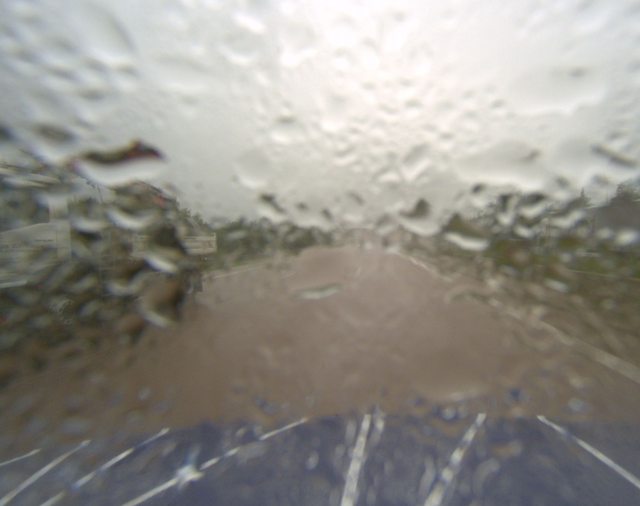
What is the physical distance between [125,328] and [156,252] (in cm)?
191

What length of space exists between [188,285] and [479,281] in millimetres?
9552

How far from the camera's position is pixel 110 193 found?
29.5 feet

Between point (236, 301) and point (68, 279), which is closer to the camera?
point (68, 279)

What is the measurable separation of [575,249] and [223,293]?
93.1 feet

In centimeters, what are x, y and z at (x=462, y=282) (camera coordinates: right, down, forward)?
(525, 110, 1169)

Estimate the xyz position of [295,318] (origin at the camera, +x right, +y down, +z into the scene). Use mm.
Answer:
(-474, 1475, 7800)

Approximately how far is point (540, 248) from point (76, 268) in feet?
90.4

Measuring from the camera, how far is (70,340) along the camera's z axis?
6.60m

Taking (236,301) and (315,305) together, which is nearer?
(315,305)

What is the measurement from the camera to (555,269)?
7.21m

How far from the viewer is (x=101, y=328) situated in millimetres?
7403

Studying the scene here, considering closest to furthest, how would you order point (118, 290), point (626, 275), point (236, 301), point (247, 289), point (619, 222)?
point (626, 275)
point (118, 290)
point (236, 301)
point (247, 289)
point (619, 222)

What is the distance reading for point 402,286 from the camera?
463 inches

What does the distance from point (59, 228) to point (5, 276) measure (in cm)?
112

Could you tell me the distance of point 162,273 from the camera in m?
9.41

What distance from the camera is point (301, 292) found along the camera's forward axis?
11.6 m

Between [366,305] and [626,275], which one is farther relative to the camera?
[366,305]

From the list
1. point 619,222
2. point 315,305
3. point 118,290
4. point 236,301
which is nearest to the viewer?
point 118,290

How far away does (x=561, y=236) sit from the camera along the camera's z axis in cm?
2577

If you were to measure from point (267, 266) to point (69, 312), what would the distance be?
777 inches

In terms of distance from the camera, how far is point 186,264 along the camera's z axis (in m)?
11.4

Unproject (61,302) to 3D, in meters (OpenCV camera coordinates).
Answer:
(-4.34, 0.83, 6.55)
